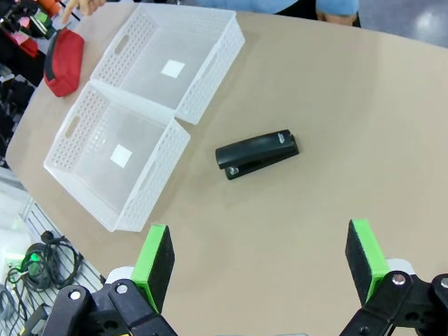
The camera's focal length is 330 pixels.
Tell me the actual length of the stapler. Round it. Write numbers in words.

Twelve centimetres.

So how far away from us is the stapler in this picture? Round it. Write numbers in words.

Forty-six centimetres.

